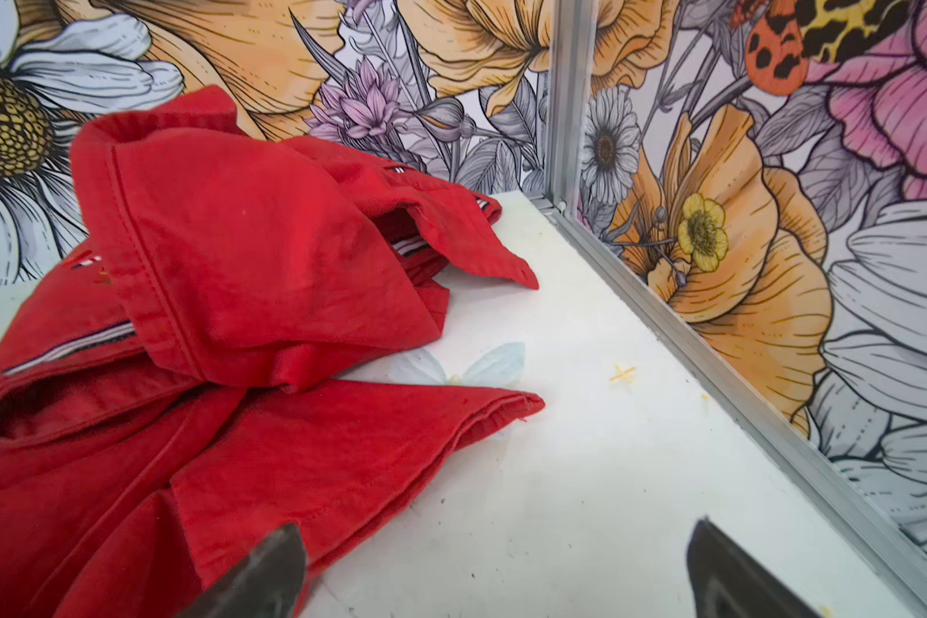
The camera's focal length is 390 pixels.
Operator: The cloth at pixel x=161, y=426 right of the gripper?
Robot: no
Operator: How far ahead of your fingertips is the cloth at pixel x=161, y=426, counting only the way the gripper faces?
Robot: 0.077 m
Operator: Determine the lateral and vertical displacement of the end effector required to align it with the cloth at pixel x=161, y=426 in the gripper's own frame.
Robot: left by 0.149 m / down by 0.031 m
